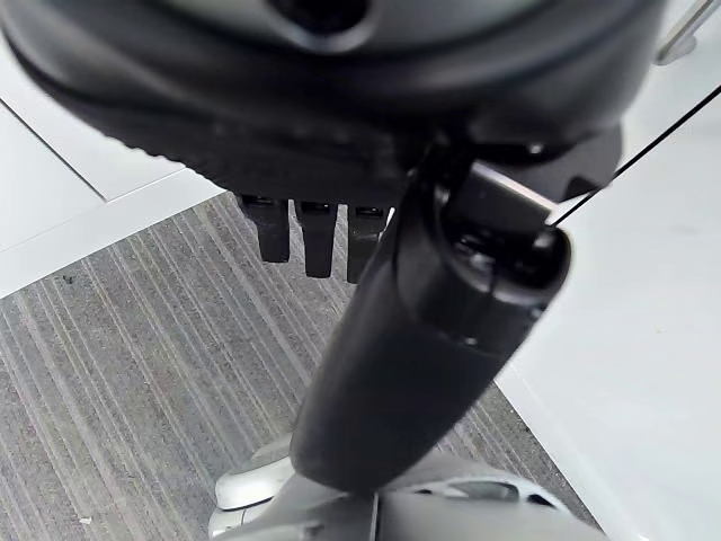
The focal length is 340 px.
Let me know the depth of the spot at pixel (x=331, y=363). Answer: 71 millimeters
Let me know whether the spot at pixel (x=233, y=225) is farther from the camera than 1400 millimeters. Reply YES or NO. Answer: NO
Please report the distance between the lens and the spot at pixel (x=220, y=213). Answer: 625 millimeters
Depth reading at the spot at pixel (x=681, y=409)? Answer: 324 millimeters
